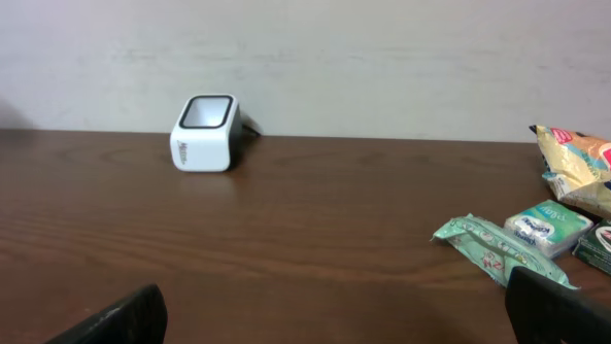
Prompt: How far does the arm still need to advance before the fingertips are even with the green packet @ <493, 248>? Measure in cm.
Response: About 17.9 cm, forward only.

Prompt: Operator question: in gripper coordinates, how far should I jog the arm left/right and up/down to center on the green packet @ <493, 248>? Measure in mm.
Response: Shift 149 mm right and 107 mm down.

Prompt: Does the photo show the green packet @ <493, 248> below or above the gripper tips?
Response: The green packet @ <493, 248> appears above the gripper tips in the photo.

